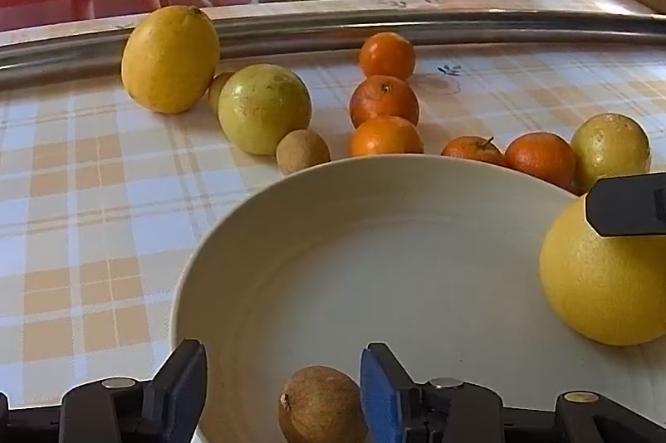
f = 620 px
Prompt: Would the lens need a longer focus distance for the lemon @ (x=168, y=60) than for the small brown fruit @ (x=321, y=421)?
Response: Yes

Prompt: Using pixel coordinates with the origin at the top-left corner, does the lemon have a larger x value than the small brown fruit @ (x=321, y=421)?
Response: No

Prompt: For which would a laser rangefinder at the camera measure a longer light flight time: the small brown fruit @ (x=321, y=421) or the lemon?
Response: The lemon

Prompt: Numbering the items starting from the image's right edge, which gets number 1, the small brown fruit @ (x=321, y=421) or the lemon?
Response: The small brown fruit

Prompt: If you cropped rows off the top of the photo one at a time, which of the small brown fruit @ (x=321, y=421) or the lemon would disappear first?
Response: The lemon

